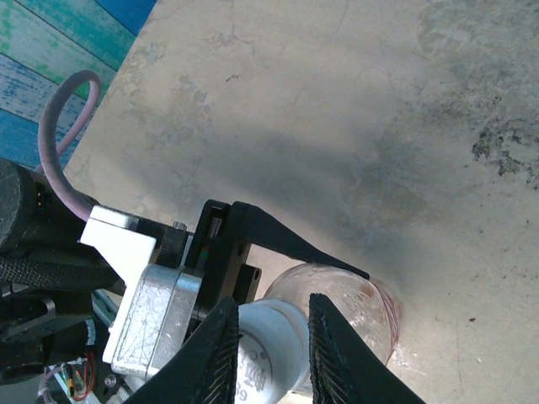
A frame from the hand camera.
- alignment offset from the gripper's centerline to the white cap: left: 0.0 inches, then down: 0.5 inches
